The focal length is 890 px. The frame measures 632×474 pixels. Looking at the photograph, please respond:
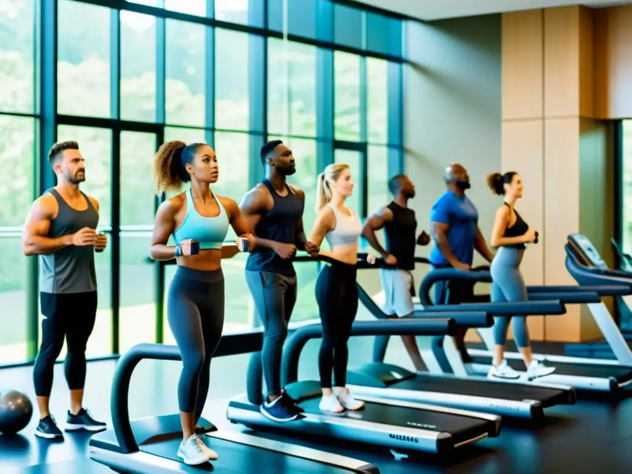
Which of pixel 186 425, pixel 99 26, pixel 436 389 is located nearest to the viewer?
pixel 186 425

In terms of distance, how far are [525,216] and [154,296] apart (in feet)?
13.5

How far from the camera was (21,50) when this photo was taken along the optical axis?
775 cm

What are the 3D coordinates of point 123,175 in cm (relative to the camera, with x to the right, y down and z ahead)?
(-185, -59, 851)

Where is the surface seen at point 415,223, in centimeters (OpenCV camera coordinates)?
(70, -9, 628)

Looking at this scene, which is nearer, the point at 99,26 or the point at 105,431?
the point at 105,431

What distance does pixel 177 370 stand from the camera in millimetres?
7547

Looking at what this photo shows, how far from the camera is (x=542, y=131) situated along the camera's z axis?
381 inches

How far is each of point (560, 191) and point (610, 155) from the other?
92 centimetres

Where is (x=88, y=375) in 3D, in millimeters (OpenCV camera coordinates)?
(-1860, 1133, 7246)

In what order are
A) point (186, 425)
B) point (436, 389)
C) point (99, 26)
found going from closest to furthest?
point (186, 425), point (436, 389), point (99, 26)

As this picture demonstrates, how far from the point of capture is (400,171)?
11.1 metres

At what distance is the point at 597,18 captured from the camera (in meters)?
9.68

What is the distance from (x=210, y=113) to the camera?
30.2 ft

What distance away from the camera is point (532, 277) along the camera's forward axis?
969cm

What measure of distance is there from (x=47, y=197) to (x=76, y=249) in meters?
0.34

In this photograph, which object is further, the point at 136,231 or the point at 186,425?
the point at 136,231

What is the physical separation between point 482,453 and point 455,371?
2663 millimetres

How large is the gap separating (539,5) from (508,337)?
3636 mm

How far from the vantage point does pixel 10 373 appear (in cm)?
735

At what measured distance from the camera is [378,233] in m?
11.5

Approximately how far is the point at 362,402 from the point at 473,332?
5.00 meters
